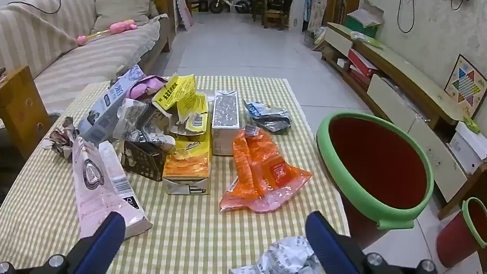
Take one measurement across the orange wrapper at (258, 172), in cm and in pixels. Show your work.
Physical span: about 10.1 cm
Edges: (223, 211), (279, 150)
Span in the image = sqrt((279 - 223)^2 + (211 - 150)^2) = 83 px
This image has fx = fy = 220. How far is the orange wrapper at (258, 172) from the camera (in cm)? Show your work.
Depth = focal length * physical span / span in the image = 220 * 10.1 / 83 = 26.8 cm
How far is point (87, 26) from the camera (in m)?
1.282
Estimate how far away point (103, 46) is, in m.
1.064
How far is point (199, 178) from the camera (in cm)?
26.4
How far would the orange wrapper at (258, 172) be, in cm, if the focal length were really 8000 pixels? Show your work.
Depth = focal length * physical span / span in the image = 8000 * 10.1 / 83 = 973.5 cm
